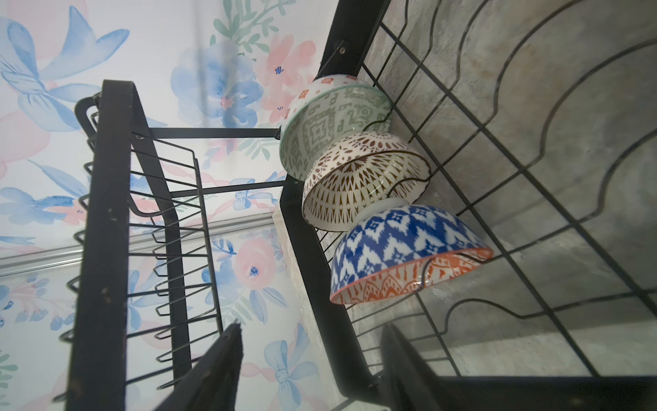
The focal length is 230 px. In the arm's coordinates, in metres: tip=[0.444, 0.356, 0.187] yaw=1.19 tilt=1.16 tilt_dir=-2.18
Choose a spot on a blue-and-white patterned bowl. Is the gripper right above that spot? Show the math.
Blue-and-white patterned bowl: at (409, 236)
Going straight down, the gripper lands at: (521, 255)
Error right in the image: about -0.018 m
Error up in the image: about 0.023 m
Image right, in the arm's axes = (cos(yaw), sin(yaw)) = (cos(1.19), sin(1.19)) = (0.372, 0.928)
Image up, in the arm's axes = (-sin(yaw), cos(yaw)) = (-0.928, 0.372)
Move = error right * image right + error up * image up = -0.018 * (0.372, 0.928) + 0.023 * (-0.928, 0.372) = (-0.028, -0.008) m
New position = tip + move = (0.444, 0.356) + (-0.028, -0.008) = (0.416, 0.348) m
Length of the move = sqrt((-0.028)^2 + (-0.008)^2) = 0.029 m
Lined up (within 0.02 m)? 0.029 >= 0.02, so no
